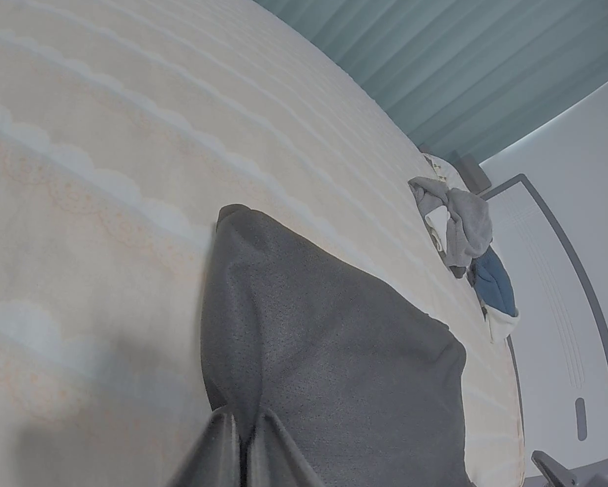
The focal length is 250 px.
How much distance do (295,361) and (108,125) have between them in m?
0.170

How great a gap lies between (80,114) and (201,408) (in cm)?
17.2

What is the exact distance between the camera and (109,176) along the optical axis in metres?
0.103

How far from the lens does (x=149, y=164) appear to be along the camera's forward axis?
0.406 ft

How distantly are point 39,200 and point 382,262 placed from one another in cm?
28.1

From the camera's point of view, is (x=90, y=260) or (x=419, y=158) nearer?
(x=90, y=260)

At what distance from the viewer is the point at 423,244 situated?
1.423 feet

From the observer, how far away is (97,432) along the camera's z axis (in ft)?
0.170

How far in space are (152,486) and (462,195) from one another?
66.3 centimetres

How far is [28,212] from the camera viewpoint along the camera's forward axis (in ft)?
0.218

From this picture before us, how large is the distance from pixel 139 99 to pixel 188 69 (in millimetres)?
90

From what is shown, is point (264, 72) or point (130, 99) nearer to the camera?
point (130, 99)

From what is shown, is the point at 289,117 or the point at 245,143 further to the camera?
the point at 289,117

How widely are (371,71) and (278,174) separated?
4.872ft

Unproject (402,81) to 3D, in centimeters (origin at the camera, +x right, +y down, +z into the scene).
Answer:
(59.1, -91.3, 134.4)

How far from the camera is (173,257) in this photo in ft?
0.356

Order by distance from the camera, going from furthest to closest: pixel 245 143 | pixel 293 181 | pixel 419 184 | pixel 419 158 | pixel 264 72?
pixel 419 158, pixel 419 184, pixel 264 72, pixel 293 181, pixel 245 143

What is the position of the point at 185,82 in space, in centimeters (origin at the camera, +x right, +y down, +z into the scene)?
(-9.3, -14.3, 18.8)

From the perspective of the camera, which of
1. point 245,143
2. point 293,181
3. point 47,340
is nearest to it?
point 47,340

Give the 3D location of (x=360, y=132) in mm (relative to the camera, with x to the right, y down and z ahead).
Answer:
(119, -221, 509)

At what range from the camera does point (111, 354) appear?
0.227 ft

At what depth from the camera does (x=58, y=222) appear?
7.5cm

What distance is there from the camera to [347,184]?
303mm
